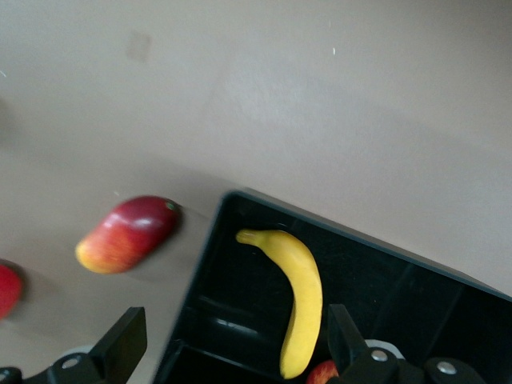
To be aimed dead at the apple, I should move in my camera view down.
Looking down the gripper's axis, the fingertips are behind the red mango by 156 mm.
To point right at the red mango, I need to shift 123 mm left and 11 mm up.
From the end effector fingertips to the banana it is 199 mm.
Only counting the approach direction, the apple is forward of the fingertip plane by 185 mm.
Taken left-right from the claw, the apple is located 88 mm right.
